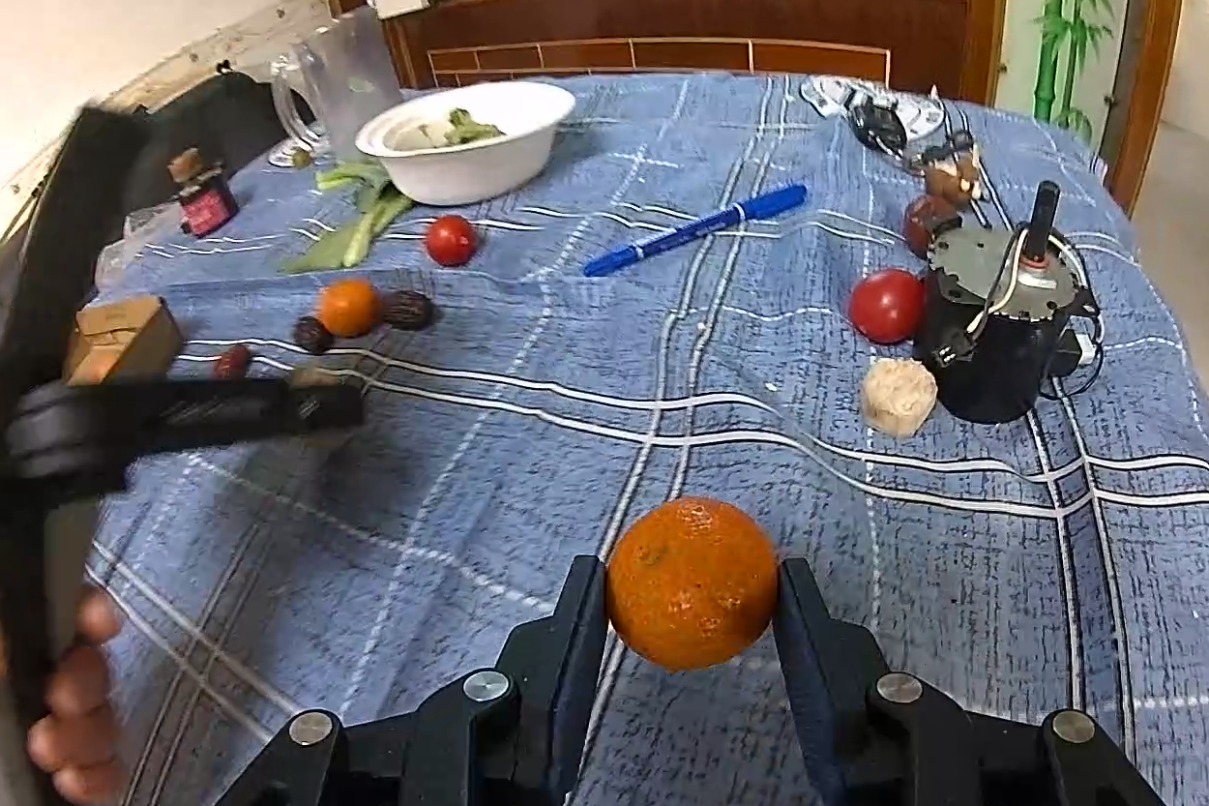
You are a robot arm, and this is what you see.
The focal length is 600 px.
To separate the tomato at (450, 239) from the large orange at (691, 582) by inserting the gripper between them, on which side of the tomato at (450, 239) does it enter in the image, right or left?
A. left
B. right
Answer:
B.
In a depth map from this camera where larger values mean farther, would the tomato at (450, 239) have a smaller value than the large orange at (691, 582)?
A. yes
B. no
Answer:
B.
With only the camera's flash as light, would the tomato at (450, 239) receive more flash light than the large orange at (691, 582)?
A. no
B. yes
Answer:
A.
